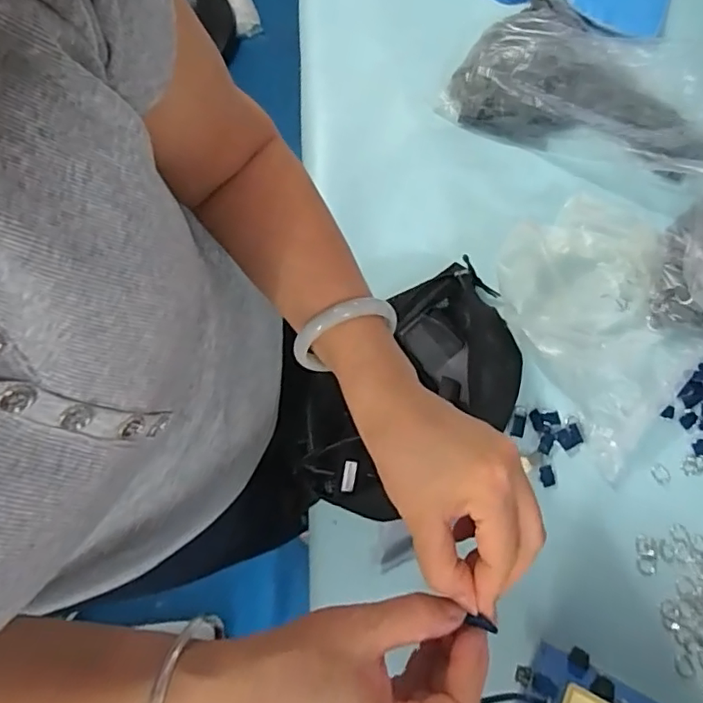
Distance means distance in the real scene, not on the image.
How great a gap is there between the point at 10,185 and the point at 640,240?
56.5 centimetres

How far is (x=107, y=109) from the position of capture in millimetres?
215

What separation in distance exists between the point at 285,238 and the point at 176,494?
0.19 m

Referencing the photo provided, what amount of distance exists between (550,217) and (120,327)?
482 millimetres

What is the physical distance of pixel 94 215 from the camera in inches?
8.74

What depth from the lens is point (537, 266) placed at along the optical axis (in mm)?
526

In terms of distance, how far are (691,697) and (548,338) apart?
336 millimetres

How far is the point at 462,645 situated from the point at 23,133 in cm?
30.4

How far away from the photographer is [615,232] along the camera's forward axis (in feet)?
1.82

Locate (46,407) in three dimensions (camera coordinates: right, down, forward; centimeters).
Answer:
(-11.5, 1.7, 24.7)

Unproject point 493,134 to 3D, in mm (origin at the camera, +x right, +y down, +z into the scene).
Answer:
(180, -278, 624)

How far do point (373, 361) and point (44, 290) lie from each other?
166mm

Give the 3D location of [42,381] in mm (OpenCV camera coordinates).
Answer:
(-115, 7, 242)

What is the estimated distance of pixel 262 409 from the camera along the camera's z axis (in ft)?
1.54

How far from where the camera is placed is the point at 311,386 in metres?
0.57

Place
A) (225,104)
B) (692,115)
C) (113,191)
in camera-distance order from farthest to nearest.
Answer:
(692,115) > (225,104) > (113,191)

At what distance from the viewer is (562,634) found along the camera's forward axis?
520 mm

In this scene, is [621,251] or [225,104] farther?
[621,251]

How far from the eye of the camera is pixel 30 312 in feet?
0.74

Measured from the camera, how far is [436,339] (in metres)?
0.55

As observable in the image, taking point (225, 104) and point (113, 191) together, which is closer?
point (113, 191)

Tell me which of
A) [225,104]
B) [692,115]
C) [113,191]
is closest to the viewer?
[113,191]

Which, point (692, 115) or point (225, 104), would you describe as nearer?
point (225, 104)
